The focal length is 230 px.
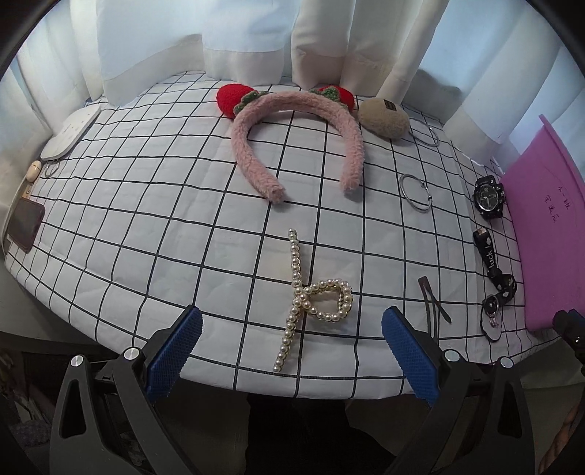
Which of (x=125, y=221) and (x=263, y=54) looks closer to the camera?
(x=125, y=221)

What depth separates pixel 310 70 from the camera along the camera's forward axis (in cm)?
27.7

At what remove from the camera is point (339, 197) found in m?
0.227

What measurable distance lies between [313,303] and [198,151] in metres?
0.210

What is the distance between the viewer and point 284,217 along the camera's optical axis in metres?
0.211

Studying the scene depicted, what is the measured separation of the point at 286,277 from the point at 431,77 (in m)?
0.422

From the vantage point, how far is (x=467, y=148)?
0.943 feet

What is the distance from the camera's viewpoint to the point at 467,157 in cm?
30.1

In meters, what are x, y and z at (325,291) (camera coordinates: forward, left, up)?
(0.180, -0.027, -0.038)

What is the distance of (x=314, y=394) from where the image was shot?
14.9 cm

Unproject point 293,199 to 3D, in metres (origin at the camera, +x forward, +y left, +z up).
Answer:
(0.220, -0.001, 0.045)

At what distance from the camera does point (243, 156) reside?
0.677 feet

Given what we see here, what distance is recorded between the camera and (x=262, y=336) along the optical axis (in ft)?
0.553

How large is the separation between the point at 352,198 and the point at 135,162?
27.0cm

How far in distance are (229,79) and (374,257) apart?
1.194 ft

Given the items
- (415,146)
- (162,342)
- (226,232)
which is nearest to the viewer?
(162,342)
